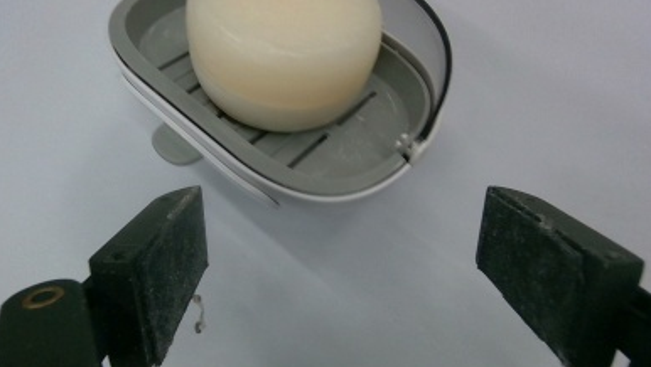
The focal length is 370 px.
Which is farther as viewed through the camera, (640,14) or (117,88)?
(117,88)

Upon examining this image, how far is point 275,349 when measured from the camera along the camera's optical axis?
0.159m

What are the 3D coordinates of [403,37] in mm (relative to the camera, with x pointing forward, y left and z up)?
(172, -36, 68)

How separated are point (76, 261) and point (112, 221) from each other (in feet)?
0.091

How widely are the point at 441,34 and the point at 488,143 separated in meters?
0.054

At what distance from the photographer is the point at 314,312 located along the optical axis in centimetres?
15.9

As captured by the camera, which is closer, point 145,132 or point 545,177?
point 545,177

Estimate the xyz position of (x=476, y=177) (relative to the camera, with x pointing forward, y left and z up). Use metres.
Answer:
(0.161, -0.065, 0.003)

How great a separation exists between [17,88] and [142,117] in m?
0.089

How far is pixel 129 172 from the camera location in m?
0.187

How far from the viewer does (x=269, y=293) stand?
0.537ft

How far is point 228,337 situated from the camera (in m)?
0.163

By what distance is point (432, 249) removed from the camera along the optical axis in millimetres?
157

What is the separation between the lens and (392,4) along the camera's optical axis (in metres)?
0.177

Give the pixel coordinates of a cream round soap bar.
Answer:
[282,49]

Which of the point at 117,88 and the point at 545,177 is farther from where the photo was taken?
the point at 117,88

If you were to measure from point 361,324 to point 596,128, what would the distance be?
5.06 inches

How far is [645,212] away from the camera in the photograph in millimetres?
148
